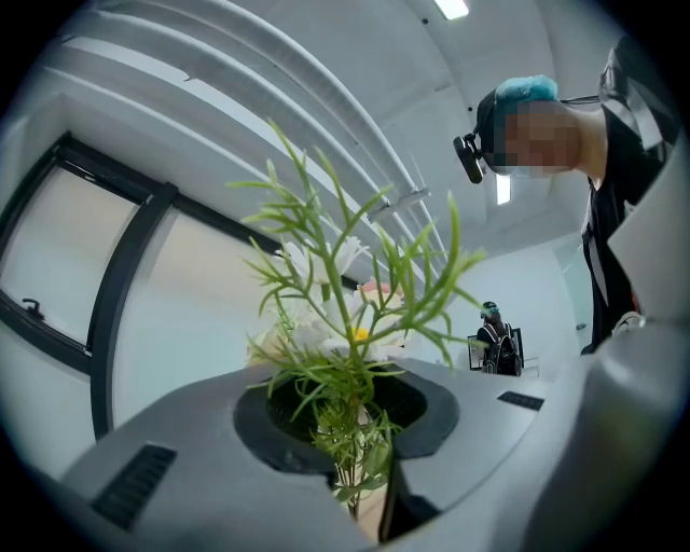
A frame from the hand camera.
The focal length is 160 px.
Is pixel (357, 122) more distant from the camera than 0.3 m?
yes

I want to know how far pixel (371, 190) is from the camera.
0.885 m

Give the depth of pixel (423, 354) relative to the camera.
1.940 m

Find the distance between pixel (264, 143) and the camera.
0.641 m

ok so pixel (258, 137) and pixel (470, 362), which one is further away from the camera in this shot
pixel (470, 362)

